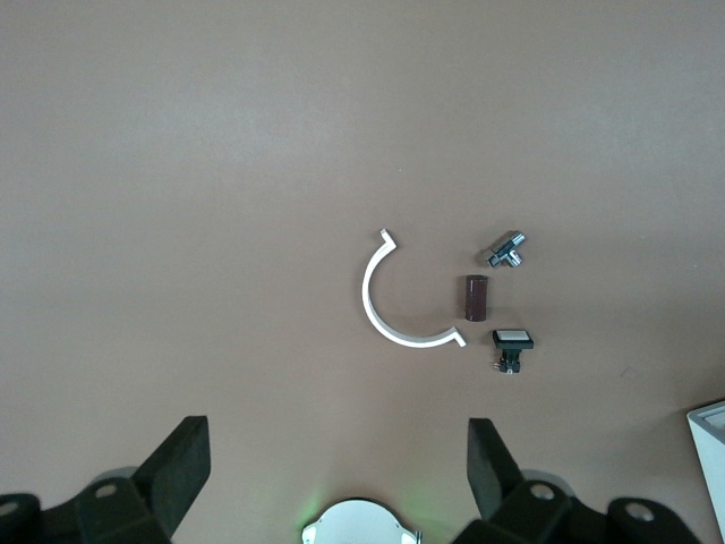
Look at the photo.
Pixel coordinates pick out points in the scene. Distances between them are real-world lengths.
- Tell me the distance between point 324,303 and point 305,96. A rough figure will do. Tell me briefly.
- I get 29 cm.
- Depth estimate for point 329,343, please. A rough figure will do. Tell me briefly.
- Its depth is about 66 cm.
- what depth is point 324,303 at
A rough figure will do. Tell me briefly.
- It's about 65 cm away.
